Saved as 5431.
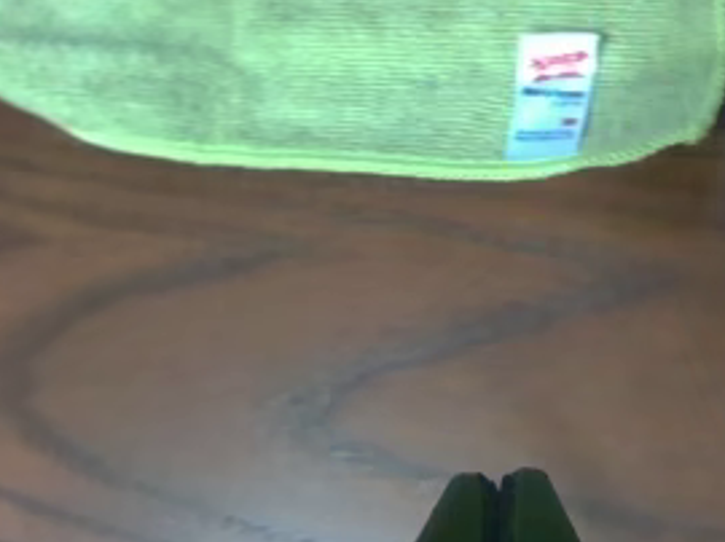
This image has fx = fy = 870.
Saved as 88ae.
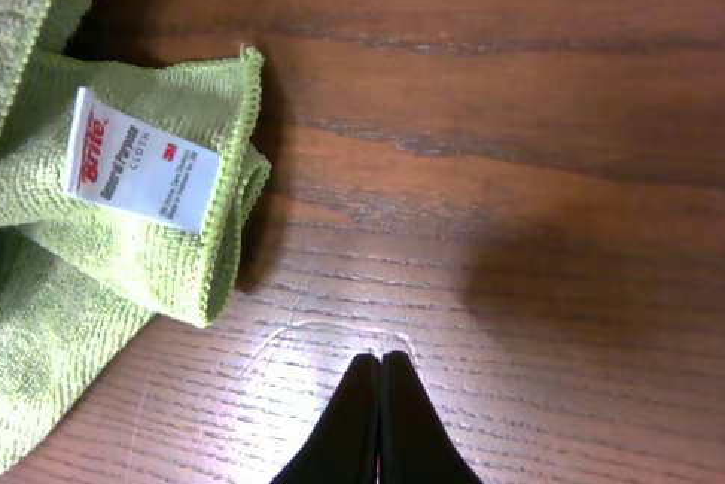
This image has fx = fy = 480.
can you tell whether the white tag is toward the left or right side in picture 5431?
Right.
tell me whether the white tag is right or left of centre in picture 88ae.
Left.
